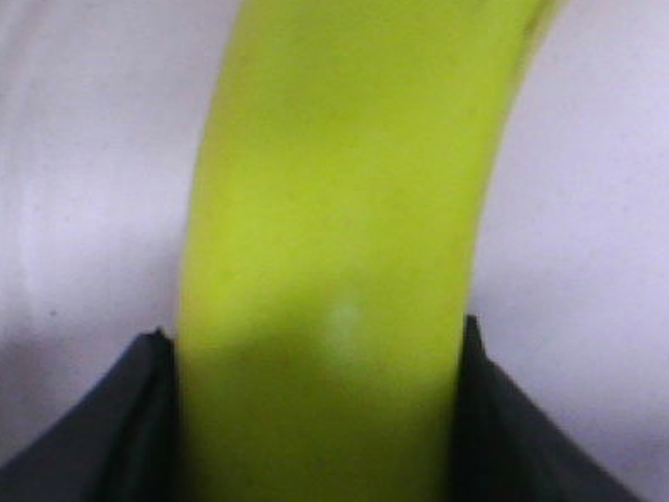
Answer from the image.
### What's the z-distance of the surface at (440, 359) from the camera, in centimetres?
10.3 cm.

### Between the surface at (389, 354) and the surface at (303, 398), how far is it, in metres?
0.011 m.

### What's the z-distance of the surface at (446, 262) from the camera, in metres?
0.102 m.

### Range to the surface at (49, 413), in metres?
0.126 m.

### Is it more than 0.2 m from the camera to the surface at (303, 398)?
No.

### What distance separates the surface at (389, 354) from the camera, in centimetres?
9.9 cm.

